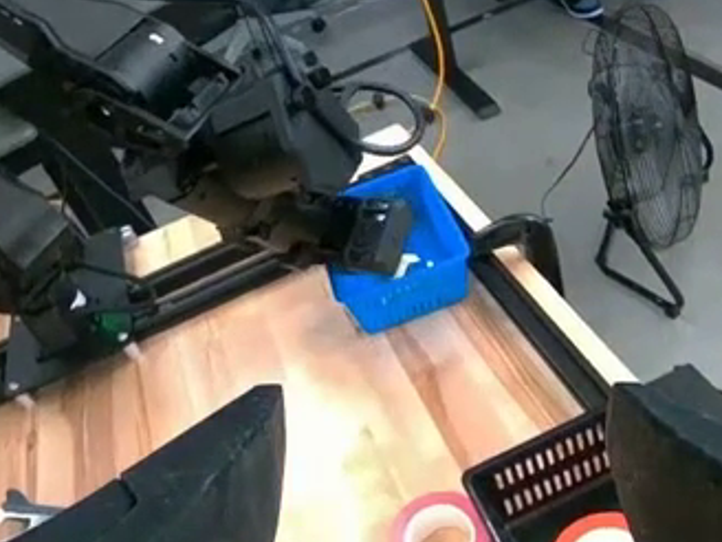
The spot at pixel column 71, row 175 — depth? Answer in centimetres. 106.7cm
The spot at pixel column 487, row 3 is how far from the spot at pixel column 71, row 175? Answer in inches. 106.4in
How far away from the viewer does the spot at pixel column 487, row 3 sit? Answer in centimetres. 331.2cm
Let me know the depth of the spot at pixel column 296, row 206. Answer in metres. 0.488m
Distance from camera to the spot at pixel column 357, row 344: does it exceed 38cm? yes
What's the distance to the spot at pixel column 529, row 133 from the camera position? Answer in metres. 2.382m
